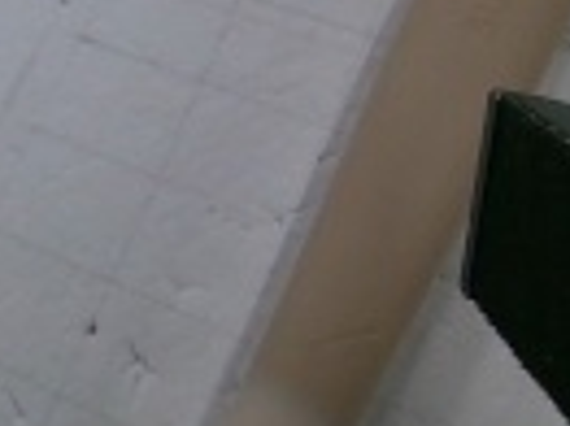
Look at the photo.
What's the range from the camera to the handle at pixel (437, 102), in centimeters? ~16.0 cm
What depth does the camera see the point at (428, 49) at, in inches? ~6.4 in
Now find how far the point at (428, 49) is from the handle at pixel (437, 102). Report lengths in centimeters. ~1.0 cm
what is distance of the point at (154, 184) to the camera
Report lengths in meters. ~0.162 m
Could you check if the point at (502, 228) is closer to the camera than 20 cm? yes
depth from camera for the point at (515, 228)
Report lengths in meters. ~0.105 m
